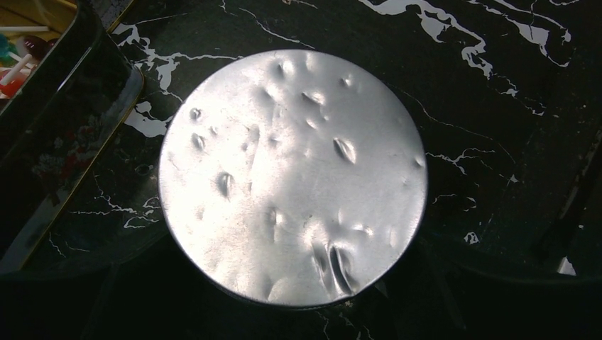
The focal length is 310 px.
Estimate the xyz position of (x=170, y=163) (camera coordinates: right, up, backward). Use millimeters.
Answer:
(-37, 3, -90)

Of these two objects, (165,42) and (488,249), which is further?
(165,42)

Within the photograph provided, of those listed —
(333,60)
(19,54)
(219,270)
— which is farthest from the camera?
(19,54)

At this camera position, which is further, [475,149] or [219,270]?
[475,149]

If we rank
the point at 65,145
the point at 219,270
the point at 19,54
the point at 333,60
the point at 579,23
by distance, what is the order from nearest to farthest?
the point at 219,270
the point at 333,60
the point at 65,145
the point at 19,54
the point at 579,23

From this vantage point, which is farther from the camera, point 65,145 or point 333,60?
point 65,145

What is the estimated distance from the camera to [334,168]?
91 mm

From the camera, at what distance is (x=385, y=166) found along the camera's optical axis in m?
0.09

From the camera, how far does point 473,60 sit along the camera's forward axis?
180 millimetres

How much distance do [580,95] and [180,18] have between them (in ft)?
0.79

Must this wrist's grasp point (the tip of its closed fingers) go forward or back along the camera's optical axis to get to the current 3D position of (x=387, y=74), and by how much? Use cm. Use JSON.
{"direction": "forward", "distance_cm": 2.7}

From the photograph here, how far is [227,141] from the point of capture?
93 mm

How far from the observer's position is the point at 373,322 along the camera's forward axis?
3.65 inches

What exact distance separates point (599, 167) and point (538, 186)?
0.04 meters

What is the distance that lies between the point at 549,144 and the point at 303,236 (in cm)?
16.7

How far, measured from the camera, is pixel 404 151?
9.4cm

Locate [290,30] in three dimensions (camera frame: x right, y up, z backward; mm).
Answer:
(-3, 86, -184)

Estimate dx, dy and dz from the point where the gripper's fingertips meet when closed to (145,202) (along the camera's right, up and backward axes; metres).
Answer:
(-0.073, 0.003, -0.004)

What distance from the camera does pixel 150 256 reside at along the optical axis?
0.275ft

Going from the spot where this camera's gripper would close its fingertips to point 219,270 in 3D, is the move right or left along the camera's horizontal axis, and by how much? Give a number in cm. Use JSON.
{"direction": "left", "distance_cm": 1.8}

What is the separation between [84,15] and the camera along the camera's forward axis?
121 mm

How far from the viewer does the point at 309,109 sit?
98 millimetres

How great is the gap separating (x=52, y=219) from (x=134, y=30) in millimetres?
116

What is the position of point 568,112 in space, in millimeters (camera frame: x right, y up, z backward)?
(157, 35, -175)

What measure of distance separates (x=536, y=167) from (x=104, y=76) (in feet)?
0.74

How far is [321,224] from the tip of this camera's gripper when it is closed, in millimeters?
64

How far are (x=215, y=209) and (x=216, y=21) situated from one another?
144 mm
